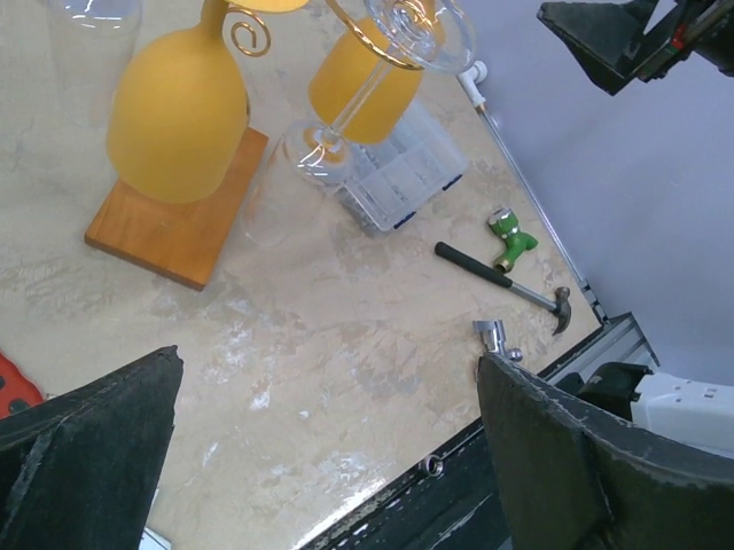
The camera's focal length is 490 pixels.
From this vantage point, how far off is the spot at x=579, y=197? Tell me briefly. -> Looks like 846 mm.
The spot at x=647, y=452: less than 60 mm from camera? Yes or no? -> no
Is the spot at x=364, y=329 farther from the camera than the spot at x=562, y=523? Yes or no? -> yes
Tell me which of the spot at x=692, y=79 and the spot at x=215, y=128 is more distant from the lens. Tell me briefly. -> The spot at x=692, y=79 is further away.
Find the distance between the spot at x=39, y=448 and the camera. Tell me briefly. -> Maybe 78 mm.
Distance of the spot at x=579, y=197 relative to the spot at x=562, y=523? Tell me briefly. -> I'd say 843 mm.
